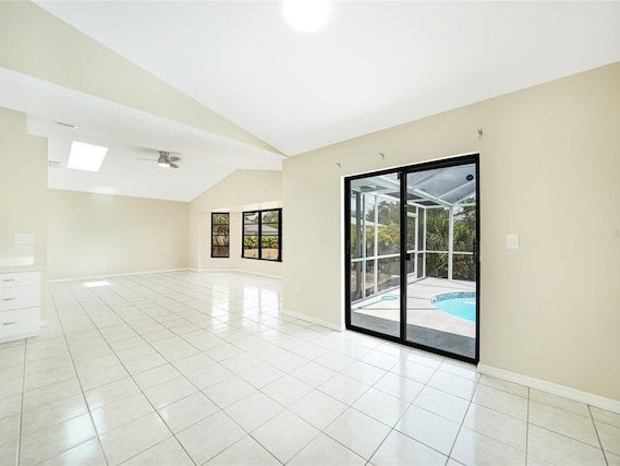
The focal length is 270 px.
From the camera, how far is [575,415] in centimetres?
194

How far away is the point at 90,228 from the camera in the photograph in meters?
7.36

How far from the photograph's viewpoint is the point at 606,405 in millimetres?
2000

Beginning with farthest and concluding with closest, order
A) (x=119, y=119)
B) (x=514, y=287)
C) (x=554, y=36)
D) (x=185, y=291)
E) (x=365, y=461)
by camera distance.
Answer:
(x=185, y=291) → (x=119, y=119) → (x=514, y=287) → (x=554, y=36) → (x=365, y=461)

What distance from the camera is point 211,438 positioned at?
1.66 m

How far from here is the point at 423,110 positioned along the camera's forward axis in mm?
2719

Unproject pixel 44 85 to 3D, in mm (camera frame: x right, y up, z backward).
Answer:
(-2147, 1185, -2104)

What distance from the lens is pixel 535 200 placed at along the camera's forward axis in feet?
7.41

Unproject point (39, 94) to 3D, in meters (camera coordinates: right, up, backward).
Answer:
(-2.42, 1.23, -2.33)

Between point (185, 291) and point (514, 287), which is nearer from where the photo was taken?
point (514, 287)

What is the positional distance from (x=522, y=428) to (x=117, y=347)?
3.76m

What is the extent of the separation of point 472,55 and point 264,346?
10.9 ft

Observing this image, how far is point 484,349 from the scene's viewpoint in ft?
8.19

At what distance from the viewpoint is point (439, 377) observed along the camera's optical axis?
2430mm

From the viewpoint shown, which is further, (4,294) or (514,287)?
(4,294)

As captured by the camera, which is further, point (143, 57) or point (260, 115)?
point (260, 115)

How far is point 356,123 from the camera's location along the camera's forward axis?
10.2 feet

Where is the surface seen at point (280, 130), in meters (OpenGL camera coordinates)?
(-0.39, 1.32, -3.44)

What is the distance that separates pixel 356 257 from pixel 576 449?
2.67 metres

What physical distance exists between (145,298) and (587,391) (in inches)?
246

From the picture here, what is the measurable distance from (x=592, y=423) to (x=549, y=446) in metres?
0.50

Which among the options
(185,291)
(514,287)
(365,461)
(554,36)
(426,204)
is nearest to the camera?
(365,461)

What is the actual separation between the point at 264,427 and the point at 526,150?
9.67ft
